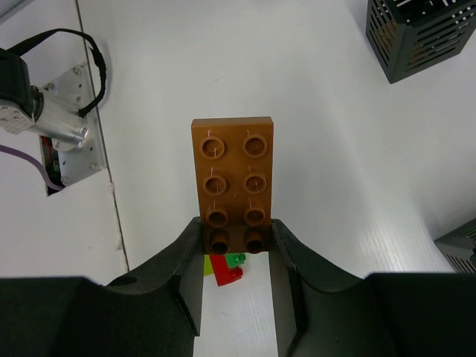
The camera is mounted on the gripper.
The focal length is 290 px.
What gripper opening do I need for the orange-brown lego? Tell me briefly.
0.030 meters or so.
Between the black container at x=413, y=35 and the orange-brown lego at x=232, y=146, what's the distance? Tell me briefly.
My estimate is 0.229 meters.
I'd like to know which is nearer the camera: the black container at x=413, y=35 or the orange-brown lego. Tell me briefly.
The orange-brown lego is closer to the camera.
